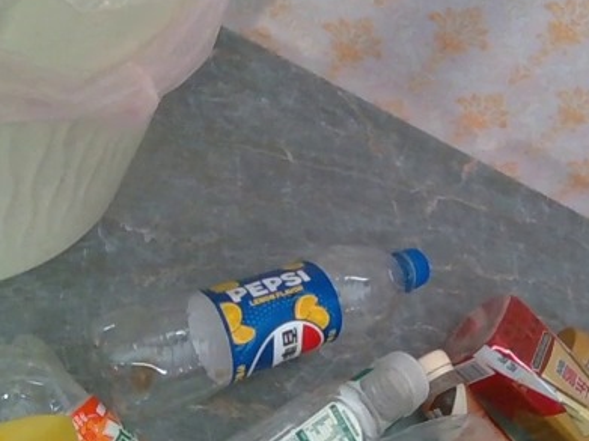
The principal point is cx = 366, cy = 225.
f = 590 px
What are the coordinates, in meters, of the blue-labelled bottle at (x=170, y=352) in a camera-centered frame with axes x right, y down, z forward? -> (-0.103, 0.067, 0.311)
